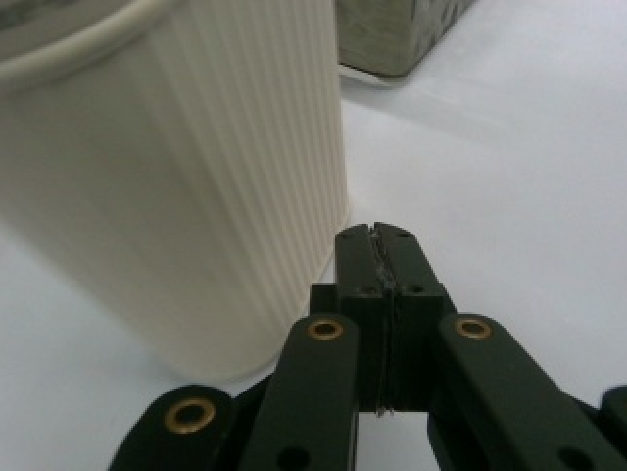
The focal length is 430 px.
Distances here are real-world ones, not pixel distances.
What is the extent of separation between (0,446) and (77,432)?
25 millimetres

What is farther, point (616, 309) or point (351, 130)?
point (351, 130)

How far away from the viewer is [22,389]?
150mm

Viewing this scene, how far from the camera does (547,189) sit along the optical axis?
170mm

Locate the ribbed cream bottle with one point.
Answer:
[163, 197]

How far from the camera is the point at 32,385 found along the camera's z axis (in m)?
0.151

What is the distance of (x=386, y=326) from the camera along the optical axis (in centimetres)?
7.9

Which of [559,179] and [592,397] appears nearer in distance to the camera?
[592,397]

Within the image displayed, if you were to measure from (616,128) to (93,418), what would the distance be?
237 mm

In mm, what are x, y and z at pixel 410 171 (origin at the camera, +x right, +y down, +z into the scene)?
(42, -28, 184)

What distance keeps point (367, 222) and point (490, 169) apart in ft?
0.195

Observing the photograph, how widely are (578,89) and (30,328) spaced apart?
0.261 m

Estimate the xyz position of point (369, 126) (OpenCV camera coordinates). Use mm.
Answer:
(27, -52, 203)

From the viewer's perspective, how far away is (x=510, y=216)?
165mm

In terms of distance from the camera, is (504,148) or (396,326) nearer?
(396,326)

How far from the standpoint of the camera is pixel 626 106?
0.623ft

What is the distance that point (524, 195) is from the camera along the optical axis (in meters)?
0.169

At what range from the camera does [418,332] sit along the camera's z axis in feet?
0.253
